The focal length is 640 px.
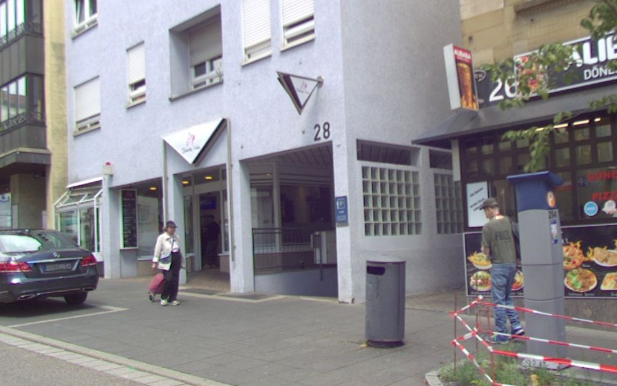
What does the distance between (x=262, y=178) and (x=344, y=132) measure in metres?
5.52

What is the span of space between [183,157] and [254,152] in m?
2.32

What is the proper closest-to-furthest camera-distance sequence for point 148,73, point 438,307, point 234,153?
point 438,307 → point 234,153 → point 148,73

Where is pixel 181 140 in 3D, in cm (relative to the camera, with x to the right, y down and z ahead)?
(-285, -114, 1465)

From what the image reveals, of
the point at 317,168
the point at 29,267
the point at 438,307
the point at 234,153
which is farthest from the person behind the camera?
the point at 317,168

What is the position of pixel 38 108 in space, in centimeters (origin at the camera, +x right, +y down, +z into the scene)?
(-843, -257, 2073)

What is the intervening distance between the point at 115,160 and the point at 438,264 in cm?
922

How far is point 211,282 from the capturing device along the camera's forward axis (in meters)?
15.5

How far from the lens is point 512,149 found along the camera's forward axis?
1000cm

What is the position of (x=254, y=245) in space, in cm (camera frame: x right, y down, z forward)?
(-113, 109, 1365)

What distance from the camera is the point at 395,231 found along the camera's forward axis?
12.0 m

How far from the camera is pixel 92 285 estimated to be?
11.8 metres

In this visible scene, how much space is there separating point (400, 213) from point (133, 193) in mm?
8726

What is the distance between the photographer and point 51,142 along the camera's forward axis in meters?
20.3

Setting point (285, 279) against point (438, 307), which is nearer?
point (438, 307)

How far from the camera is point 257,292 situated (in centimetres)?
1364

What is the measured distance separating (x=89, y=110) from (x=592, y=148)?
15.6m

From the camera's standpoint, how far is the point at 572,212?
10.2 meters

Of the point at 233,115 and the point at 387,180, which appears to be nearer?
the point at 387,180

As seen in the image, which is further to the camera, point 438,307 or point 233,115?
point 233,115

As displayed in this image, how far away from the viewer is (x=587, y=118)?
8.05 metres

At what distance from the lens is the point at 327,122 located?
37.5ft

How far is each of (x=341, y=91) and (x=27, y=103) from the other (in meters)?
15.2
